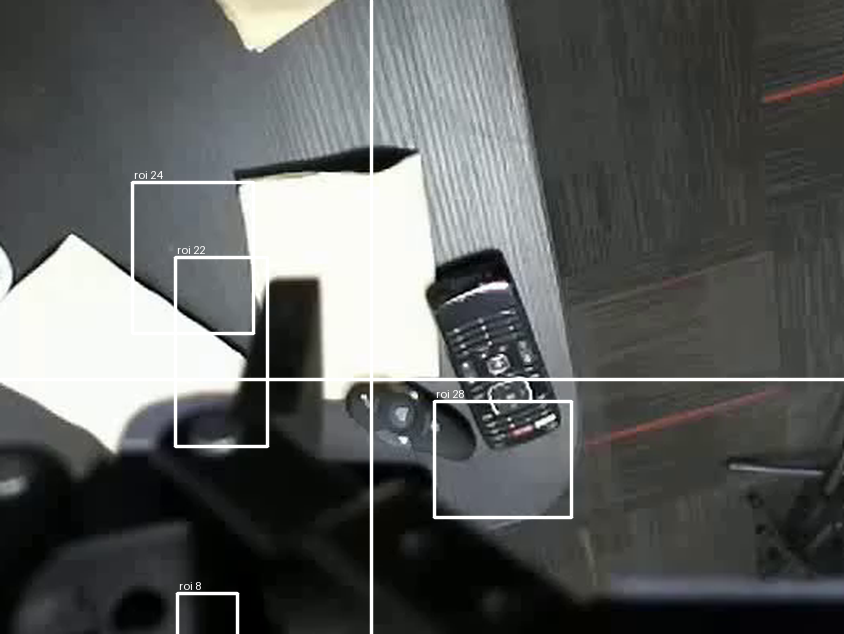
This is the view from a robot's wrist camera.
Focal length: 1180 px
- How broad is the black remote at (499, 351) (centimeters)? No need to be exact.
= 6
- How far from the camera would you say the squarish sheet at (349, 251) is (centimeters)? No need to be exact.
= 70
